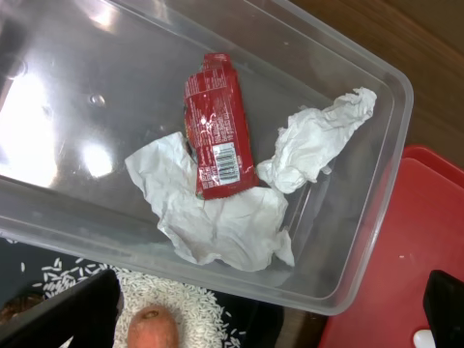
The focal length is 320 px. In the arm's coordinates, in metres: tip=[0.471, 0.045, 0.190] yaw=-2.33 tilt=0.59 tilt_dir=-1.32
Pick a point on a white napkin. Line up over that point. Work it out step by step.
White napkin: pixel (217, 228)
Where the gripper would land: (203, 224)
Offset right in the image ≈ 0.014 m
Offset up in the image ≈ -0.005 m
Image right, in the arm's axes = (cos(yaw), sin(yaw)) = (cos(-2.33), sin(-2.33)) = (-0.688, -0.725)
Image up, in the arm's axes = (-sin(yaw), cos(yaw)) = (0.725, -0.688)
Move = offset right · image right + offset up · image up = 0.014 · (-0.688, -0.725) + (-0.005) · (0.725, -0.688) = (-0.013, -0.007) m
Target = tip + move = (0.471, 0.045) + (-0.013, -0.007) = (0.458, 0.038) m
Distance to move = √((-0.013)² + (-0.007)²) = 0.015 m
Lined up to begin with (within 0.02 m)? 0.015 < 0.02, so yes
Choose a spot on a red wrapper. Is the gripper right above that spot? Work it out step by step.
Red wrapper: pixel (215, 120)
Where the gripper would land: (203, 224)
Offset right in the image ≈ 0.008 m
Offset up in the image ≈ 0.082 m
Image right, in the arm's axes = (cos(yaw), sin(yaw)) = (cos(-2.33), sin(-2.33)) = (-0.688, -0.725)
Image up, in the arm's axes = (-sin(yaw), cos(yaw)) = (0.725, -0.688)
Move = offset right · image right + offset up · image up = 0.008 · (-0.688, -0.725) + 0.082 · (0.725, -0.688) = (0.054, -0.062) m
Target = tip + move = (0.471, 0.045) + (0.054, -0.062) = (0.525, -0.017) m
Distance to move = √(0.054² + (-0.062)²) = 0.082 m
Lined up (within 0.02 m)? 0.082 ≥ 0.02, so no
